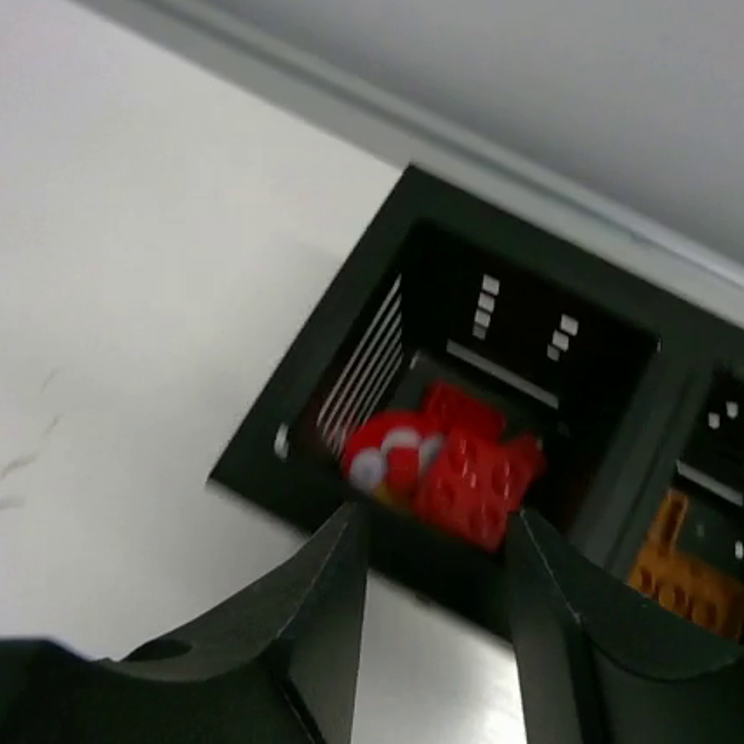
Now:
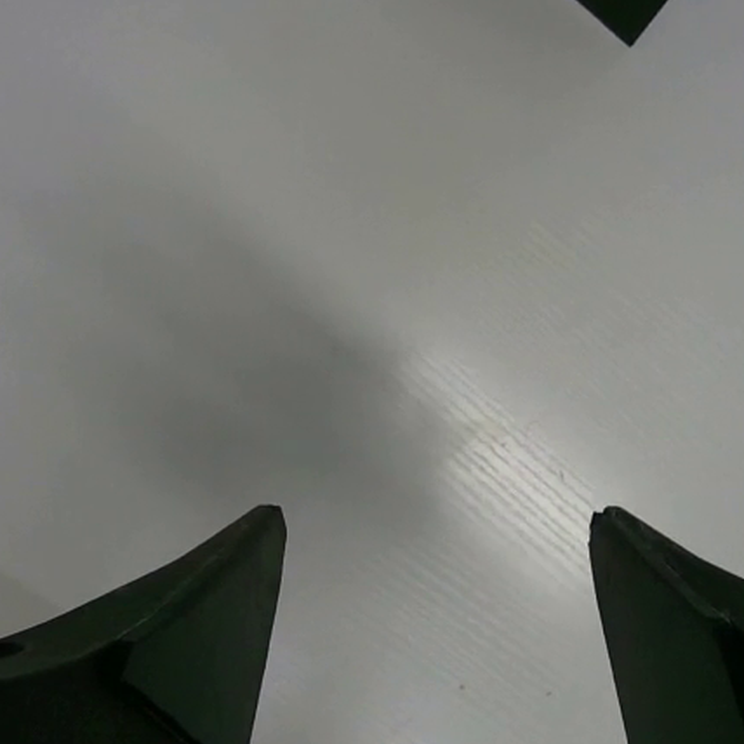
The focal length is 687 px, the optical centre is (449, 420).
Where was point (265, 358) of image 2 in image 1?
out of view
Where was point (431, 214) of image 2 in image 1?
out of view
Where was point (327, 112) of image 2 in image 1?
out of view
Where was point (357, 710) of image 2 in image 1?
out of view
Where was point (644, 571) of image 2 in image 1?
on the gripper
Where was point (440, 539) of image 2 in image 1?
out of view
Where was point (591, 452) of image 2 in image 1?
out of view
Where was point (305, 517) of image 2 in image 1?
out of view
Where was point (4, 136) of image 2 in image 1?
out of view
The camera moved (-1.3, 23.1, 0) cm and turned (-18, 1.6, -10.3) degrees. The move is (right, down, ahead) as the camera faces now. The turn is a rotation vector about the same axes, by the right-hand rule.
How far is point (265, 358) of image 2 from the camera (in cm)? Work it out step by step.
Same point in image 1: out of view, so can't triangulate
Depth ≈ 29.9 cm
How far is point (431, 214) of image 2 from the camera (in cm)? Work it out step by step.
Same point in image 1: out of view, so can't triangulate
Depth ≈ 30.4 cm
